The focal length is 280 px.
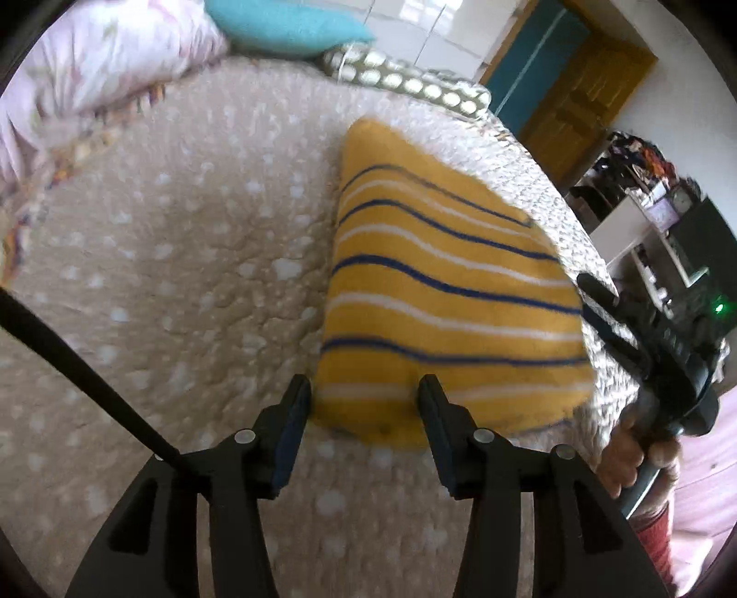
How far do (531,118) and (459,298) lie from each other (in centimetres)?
343.4

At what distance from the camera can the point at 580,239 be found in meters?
0.43

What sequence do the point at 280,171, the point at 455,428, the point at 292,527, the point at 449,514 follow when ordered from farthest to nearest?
the point at 280,171, the point at 449,514, the point at 292,527, the point at 455,428

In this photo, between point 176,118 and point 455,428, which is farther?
point 176,118

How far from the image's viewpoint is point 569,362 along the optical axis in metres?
0.16

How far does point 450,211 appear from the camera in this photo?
0.623 feet

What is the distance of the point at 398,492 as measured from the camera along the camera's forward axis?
0.13 metres

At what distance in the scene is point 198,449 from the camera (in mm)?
111

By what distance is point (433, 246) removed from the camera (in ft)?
0.53

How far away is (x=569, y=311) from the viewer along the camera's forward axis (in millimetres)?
175

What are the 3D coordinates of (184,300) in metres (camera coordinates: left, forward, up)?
(0.113, 0.149, 0.006)

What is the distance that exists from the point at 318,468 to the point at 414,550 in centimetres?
7.4

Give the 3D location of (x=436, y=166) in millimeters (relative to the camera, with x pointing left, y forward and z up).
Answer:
(-65, 238, 134)

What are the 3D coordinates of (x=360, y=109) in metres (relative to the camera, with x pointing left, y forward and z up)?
(0.012, 0.388, 0.332)

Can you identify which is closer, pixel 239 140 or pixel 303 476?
pixel 303 476

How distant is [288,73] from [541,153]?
2.79 m

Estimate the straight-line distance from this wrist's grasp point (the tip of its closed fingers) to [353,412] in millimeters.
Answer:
19

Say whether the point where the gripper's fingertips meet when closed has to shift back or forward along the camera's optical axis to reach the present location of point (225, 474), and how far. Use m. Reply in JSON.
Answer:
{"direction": "back", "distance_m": 0.072}

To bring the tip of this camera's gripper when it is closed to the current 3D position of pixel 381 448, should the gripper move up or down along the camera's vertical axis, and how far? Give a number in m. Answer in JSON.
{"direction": "down", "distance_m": 0.042}

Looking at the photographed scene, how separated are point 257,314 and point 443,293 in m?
0.11

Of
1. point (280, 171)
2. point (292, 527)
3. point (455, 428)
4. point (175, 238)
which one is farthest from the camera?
point (280, 171)

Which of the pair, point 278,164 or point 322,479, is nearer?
point 322,479

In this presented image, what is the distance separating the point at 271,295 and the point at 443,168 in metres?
0.20

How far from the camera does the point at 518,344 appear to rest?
0.505 feet

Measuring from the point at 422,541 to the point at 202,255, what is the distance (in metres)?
0.23

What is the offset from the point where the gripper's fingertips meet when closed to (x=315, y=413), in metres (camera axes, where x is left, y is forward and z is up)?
(0.023, -0.013, -0.011)

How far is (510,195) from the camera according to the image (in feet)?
1.28
